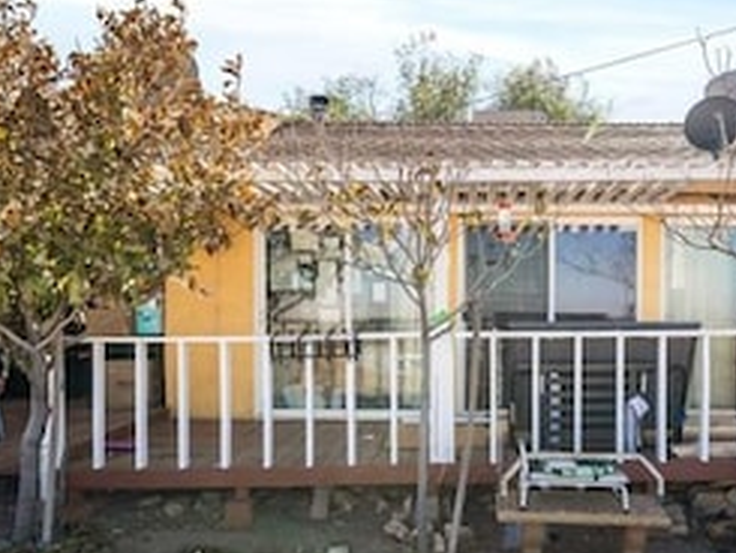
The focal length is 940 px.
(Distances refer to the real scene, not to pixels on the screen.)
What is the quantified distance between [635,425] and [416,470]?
5.21 ft

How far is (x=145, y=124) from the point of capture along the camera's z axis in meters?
5.64

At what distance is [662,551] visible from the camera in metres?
6.02

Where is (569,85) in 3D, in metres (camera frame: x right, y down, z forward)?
(6.32, -5.85, 28.88)

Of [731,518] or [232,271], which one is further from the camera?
[232,271]

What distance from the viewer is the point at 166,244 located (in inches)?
236

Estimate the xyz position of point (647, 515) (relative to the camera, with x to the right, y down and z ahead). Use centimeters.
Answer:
(171, 146, 550)

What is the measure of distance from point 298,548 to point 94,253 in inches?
90.2

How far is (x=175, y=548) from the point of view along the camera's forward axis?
627 cm

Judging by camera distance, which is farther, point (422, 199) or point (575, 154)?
point (575, 154)

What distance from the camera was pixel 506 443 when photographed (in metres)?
7.06

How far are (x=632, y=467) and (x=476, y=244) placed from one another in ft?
9.03

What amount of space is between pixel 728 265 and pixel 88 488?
5.68 m

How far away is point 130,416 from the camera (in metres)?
8.86

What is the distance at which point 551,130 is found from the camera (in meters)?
10.8

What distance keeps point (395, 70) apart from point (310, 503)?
22931mm

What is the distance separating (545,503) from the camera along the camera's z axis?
5.78 m

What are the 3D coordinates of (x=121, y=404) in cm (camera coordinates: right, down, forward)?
(-236, 127, 943)

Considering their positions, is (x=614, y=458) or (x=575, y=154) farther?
(x=575, y=154)

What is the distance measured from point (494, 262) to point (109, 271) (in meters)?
3.64

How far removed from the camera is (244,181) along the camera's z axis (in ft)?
19.8
